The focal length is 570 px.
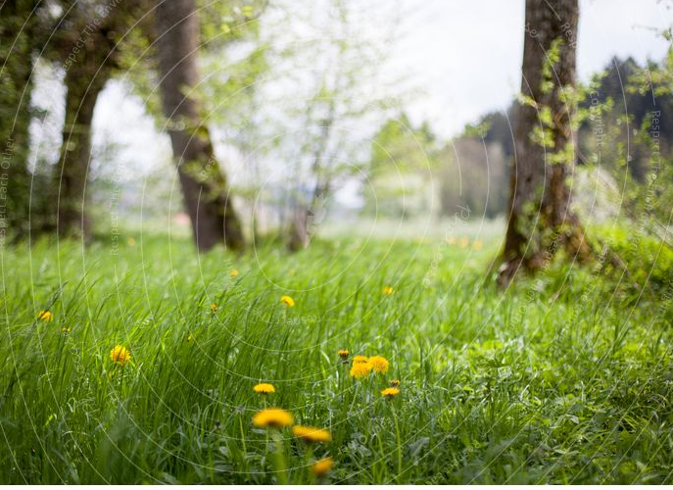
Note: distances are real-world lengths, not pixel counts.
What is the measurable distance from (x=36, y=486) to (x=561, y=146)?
12.8 ft

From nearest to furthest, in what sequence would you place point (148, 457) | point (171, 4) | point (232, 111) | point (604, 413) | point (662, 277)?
1. point (148, 457)
2. point (604, 413)
3. point (662, 277)
4. point (171, 4)
5. point (232, 111)

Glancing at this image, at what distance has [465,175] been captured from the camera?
718 cm

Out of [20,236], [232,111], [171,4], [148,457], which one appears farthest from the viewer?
[20,236]

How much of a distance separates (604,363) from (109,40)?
697cm

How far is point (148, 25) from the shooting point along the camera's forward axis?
695 centimetres

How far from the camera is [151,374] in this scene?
7.53 ft

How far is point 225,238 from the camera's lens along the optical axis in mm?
6491

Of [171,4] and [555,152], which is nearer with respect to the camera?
[555,152]

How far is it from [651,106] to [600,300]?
1.29 meters

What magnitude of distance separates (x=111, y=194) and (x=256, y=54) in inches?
158

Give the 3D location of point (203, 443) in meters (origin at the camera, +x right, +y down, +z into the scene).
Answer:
(-0.49, 0.72, 2.06)

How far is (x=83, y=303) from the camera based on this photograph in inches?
124

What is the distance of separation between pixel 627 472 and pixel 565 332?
3.73 feet

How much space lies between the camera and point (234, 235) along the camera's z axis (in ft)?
21.6

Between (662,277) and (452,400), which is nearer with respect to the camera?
(452,400)

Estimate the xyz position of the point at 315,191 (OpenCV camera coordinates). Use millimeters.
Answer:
(-278, -713, 7643)

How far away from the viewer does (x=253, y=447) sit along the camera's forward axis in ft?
6.89

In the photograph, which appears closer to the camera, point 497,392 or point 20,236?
point 497,392

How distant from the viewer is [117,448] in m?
1.92

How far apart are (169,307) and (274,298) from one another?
62 cm

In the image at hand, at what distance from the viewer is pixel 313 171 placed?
7370mm

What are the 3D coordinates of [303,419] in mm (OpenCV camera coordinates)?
(-133, 696, 2270)
